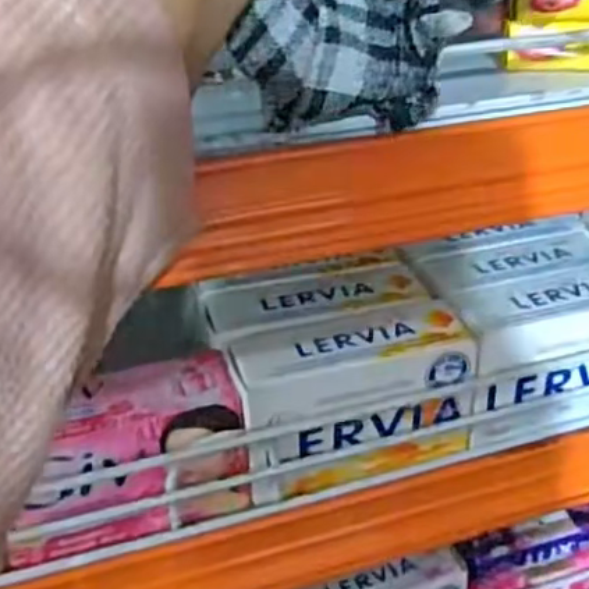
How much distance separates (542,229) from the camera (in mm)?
391

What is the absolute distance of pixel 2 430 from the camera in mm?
155

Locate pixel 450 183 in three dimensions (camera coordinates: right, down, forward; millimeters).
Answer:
(53, -38, 275)

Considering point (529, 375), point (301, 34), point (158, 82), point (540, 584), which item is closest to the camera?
point (158, 82)

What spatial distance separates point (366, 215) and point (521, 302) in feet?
0.319

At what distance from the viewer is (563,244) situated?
379mm

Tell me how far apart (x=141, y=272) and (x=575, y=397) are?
226 millimetres

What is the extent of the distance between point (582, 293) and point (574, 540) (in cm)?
15.2

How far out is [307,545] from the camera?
357mm

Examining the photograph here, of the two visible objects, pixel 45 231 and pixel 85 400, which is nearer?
pixel 45 231

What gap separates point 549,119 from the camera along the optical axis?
274 mm

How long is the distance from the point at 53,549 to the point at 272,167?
165 mm

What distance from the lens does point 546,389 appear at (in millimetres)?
344

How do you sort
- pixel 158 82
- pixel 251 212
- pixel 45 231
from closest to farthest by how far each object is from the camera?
1. pixel 45 231
2. pixel 158 82
3. pixel 251 212

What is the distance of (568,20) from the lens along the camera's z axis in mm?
300

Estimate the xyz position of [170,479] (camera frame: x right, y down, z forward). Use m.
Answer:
(-0.046, 0.069, 0.307)

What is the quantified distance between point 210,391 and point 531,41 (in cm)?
17.8

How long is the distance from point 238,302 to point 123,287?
5.97 inches

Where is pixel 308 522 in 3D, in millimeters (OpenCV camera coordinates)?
(6, 98, 352)

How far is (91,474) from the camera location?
29.9 cm

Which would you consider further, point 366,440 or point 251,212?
point 366,440

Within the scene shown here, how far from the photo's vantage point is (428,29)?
232 millimetres

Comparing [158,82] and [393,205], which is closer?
[158,82]
